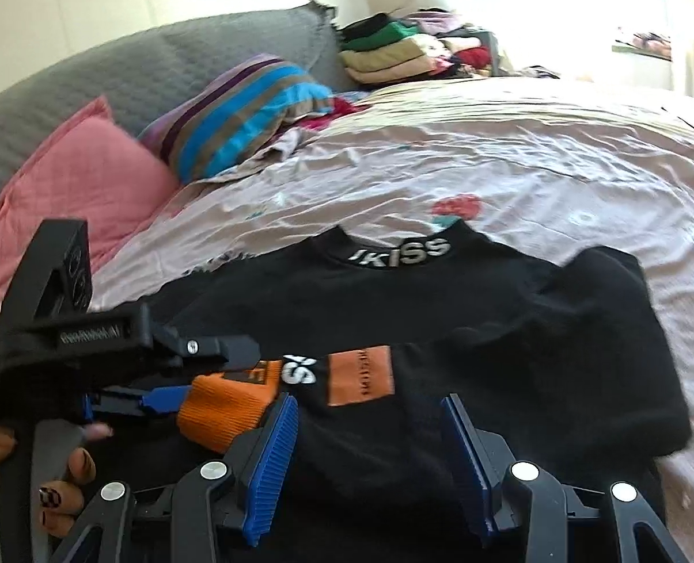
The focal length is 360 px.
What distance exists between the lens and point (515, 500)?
62 millimetres

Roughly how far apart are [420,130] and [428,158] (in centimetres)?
13.6

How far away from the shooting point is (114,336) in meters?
0.12

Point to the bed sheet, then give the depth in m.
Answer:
[573,168], 0.392 m

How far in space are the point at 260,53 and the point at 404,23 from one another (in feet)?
2.90

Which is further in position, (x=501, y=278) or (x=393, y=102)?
(x=393, y=102)

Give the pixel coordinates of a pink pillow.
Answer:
[84, 191]

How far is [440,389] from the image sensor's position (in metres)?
0.19

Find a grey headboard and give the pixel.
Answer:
(55, 82)

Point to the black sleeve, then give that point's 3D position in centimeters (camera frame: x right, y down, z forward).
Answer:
(372, 444), at (1.3, 8.6, 17.3)

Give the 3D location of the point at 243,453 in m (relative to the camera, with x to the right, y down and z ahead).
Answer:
(-0.028, 0.045, 0.083)

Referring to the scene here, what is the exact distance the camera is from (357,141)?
682 millimetres

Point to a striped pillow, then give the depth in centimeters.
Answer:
[251, 111], 82.5 centimeters

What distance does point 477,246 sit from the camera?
288 mm

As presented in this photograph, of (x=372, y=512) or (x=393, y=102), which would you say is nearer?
(x=372, y=512)

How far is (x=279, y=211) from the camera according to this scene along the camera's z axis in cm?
48.1

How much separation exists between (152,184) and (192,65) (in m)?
0.58

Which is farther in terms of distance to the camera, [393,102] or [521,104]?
[393,102]

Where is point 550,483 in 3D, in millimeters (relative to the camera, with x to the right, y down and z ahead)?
(46, 46, 61)

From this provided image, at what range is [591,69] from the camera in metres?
1.72

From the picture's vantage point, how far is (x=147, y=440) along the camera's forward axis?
7.72 inches

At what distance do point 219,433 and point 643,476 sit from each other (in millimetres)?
220
